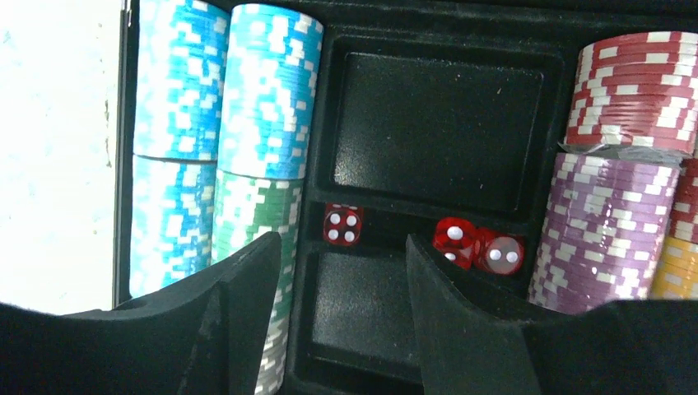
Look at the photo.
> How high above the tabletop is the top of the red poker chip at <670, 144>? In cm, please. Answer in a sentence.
It reaches 3.8 cm.
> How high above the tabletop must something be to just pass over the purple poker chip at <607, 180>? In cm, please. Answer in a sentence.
Its top is 3.7 cm up.
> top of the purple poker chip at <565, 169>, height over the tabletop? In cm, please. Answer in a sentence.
It reaches 3.7 cm.
